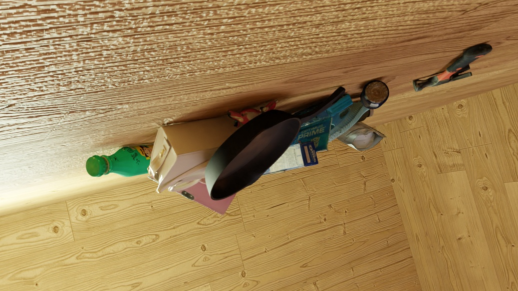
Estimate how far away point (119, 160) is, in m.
0.988
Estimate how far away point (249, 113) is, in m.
0.868
